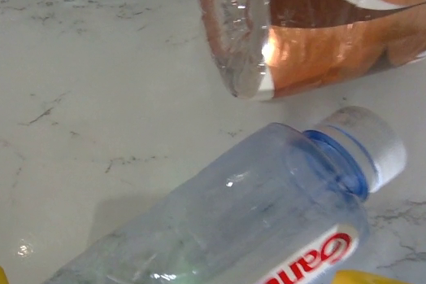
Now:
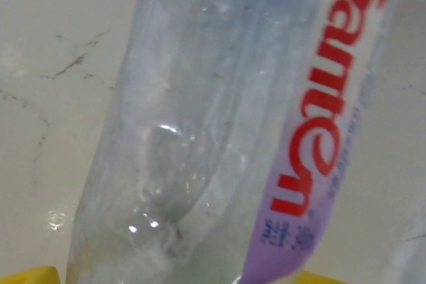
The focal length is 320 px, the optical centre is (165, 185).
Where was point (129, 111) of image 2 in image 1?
[85, 148]
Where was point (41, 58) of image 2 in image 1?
[18, 111]
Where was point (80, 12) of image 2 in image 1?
[48, 78]
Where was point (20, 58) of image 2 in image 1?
[3, 110]
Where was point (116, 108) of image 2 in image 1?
[75, 147]
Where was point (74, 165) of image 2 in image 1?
[43, 189]
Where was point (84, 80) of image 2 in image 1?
[51, 126]
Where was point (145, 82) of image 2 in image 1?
[96, 128]
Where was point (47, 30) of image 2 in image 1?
[23, 90]
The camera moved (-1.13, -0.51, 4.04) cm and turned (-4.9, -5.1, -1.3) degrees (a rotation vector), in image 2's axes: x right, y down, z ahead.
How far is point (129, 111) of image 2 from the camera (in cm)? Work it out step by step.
Match in image 1: (85, 148)
Lens distortion: small
With the camera's turn undone = (85, 148) rotated by (4.9, 5.1, 1.3) degrees = (115, 119)
Disparity in x = 115 - 129 = -14 px
Pixels from centre = 115 - 165 = -50 px
Depth = (focal length * move right - pixels from centre * move ahead) / disparity = (320 * (-1.13) - (-50) * 4.04) / (-14) = (-361.6 - (-202)) / (-14) = -159.6 / (-14) = 11.4 cm
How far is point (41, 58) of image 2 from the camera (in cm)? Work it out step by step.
Match in image 1: (18, 111)
Lens distortion: small
With the camera's turn undone = (18, 111) rotated by (4.9, 5.1, 1.3) degrees = (50, 82)
Disparity in y = 82 - 58 = 24 px
Pixels from centre = 82 - 185 = -103 px
Depth = (focal length * move down - pixels from centre * move ahead) / disparity = (320 * (-0.51) - (-103) * 4.04) / 24 = (-163.2 - (-416.12)) / 24 = 252.92 / 24 = 10.5 cm
